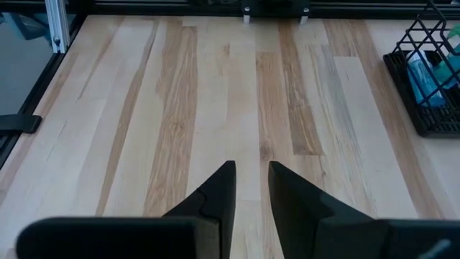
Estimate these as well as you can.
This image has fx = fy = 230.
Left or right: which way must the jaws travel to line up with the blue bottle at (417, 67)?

right

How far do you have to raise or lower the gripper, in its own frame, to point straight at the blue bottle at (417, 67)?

up: 24 millimetres

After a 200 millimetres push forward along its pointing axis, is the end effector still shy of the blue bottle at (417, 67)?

yes

